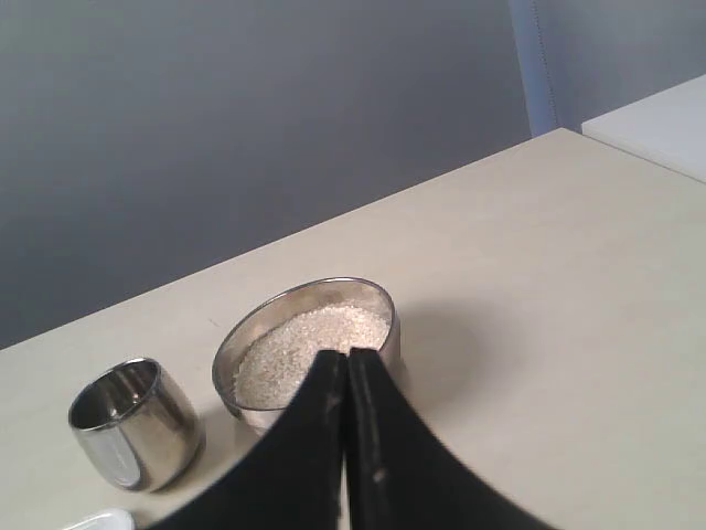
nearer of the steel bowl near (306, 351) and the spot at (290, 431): The spot at (290, 431).
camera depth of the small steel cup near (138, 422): 362 millimeters.
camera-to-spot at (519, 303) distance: 438 millimeters.
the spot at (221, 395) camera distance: 360 millimeters.
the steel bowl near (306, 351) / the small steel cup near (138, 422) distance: 124 millimeters.
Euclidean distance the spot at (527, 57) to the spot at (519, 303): 603 millimeters.
